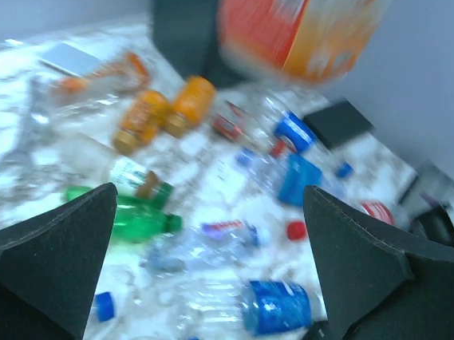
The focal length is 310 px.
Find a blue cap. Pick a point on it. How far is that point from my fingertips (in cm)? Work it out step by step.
Where the fingertips would meet: at (209, 192), depth ≈ 14.9 cm
Blue cap: at (104, 306), depth ≈ 34.0 cm
Ahead = object depth − fingertip depth = 34.0 − 14.9 = 19.1 cm
Right of the fingertips ≈ -12.4 cm
Down from the fingertips ≈ 15.0 cm
Distance = √(ahead² + right² + down²) = √(19.1² + (-12.4)² + 15.0²) = 27.3 cm
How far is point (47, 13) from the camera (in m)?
0.633
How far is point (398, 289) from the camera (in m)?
0.069
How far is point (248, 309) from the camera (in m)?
0.390
